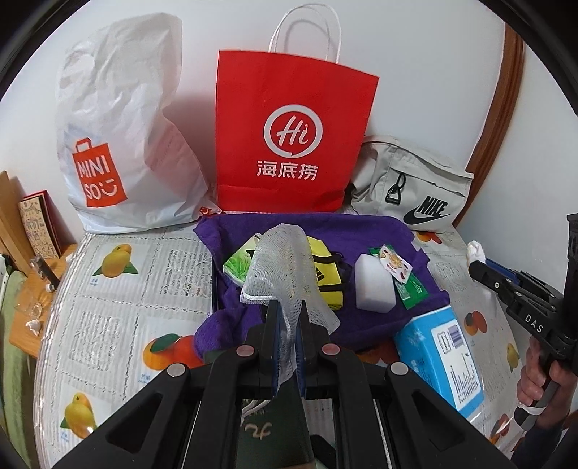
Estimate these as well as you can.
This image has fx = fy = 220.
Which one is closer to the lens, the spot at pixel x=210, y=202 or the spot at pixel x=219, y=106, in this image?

spot at pixel x=219, y=106

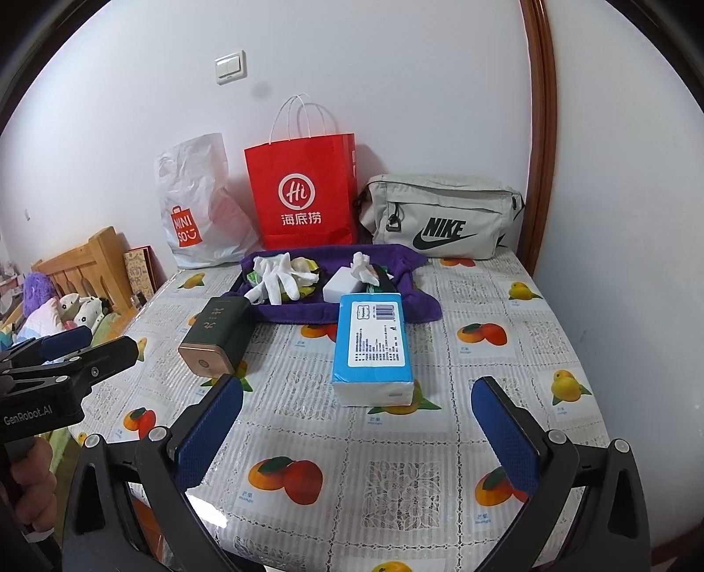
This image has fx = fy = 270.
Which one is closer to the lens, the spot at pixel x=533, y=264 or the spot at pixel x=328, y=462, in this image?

spot at pixel x=328, y=462

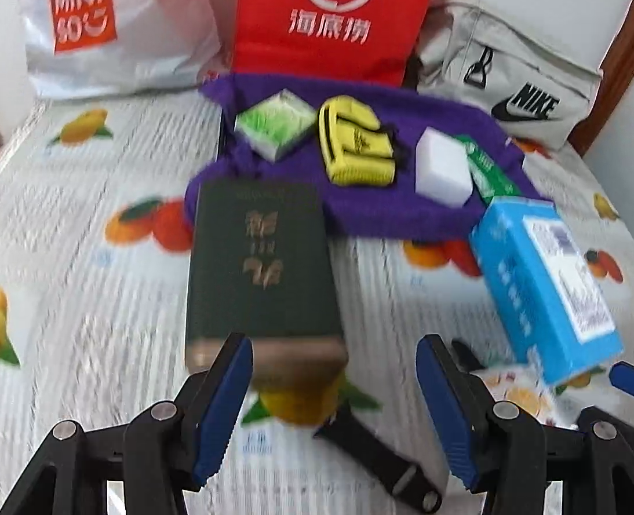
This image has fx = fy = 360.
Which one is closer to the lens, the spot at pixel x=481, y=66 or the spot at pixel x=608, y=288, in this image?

spot at pixel x=608, y=288

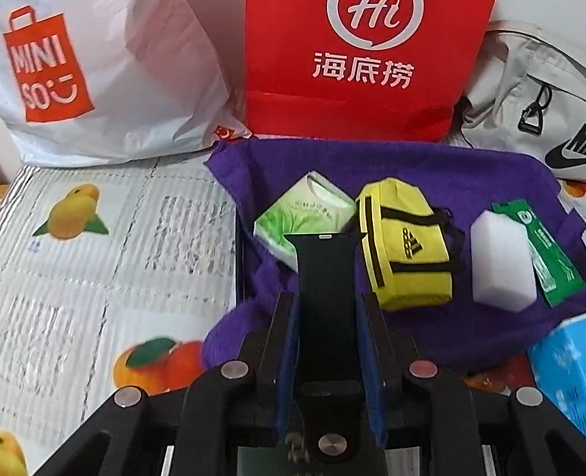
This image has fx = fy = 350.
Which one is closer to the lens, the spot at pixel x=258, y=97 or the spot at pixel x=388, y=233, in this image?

spot at pixel x=388, y=233

